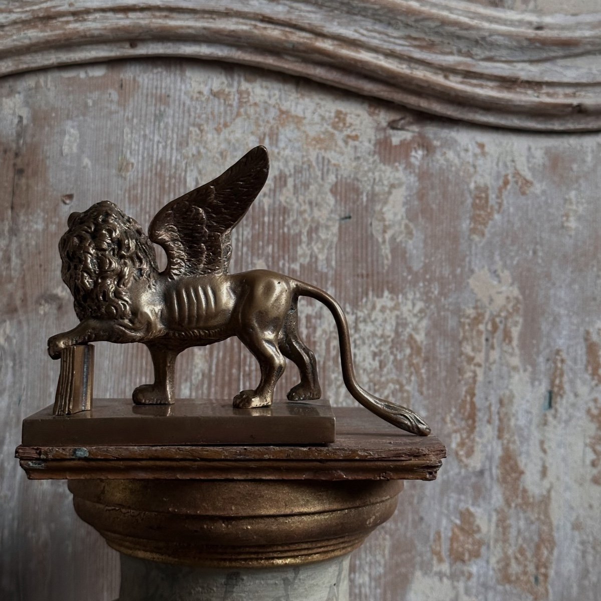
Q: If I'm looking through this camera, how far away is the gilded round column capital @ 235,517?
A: Around 651 mm
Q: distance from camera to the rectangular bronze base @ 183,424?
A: Around 642 mm
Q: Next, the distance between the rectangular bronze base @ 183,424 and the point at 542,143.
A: Around 451 mm
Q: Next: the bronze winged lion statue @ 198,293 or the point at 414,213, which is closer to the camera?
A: The bronze winged lion statue @ 198,293
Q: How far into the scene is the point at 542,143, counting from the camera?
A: Around 932 mm
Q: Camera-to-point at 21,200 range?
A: Around 891 mm
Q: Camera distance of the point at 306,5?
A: Around 917 mm
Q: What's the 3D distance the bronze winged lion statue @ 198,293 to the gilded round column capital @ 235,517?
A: Around 142 mm
